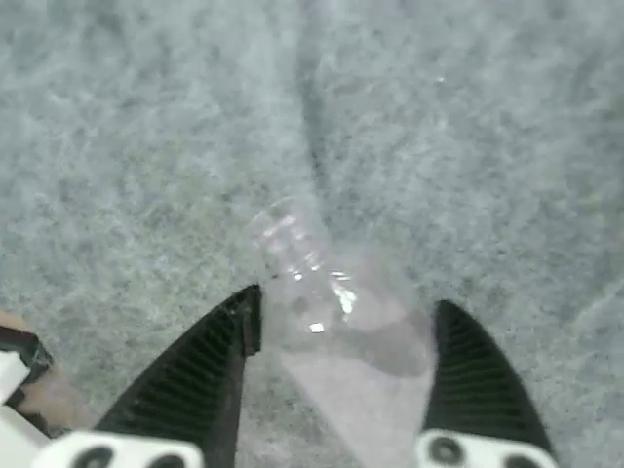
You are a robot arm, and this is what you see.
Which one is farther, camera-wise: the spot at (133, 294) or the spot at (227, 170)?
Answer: The spot at (133, 294) is more distant.
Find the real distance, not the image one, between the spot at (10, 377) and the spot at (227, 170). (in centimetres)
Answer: About 10.8 cm apart.
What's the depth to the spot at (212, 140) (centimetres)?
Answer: Close to 12.1 cm.
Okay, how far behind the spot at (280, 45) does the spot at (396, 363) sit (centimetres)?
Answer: The spot at (396, 363) is farther by 4.5 cm.
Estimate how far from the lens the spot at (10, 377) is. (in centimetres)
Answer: Close to 15.0 cm.
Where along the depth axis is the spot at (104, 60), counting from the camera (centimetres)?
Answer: The camera is 11.3 cm from the spot at (104, 60).
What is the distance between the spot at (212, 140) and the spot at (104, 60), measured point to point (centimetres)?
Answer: 3.2 cm or so.
